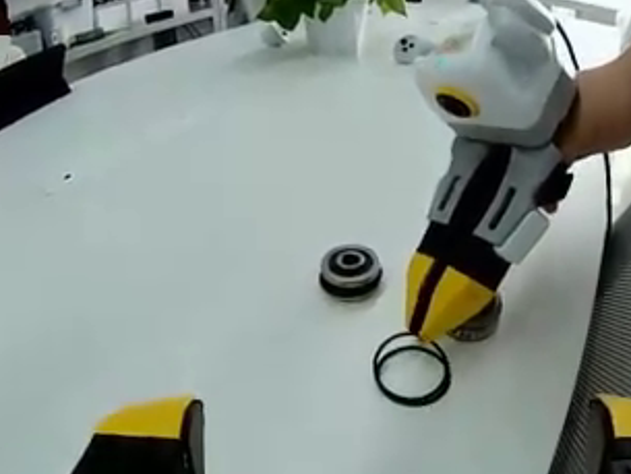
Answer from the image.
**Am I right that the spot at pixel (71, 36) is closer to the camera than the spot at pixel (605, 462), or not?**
No.

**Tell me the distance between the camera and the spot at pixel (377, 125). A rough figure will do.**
548 millimetres.

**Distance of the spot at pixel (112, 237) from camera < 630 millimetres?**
Yes.

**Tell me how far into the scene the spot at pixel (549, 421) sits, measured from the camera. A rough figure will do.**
205 millimetres.

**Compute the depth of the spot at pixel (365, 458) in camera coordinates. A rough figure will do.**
209 millimetres.

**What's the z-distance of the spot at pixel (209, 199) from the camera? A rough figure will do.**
432 millimetres.

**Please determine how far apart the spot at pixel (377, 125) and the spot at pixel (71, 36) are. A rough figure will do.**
2133 millimetres.

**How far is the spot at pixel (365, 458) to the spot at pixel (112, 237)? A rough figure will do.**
311 millimetres.

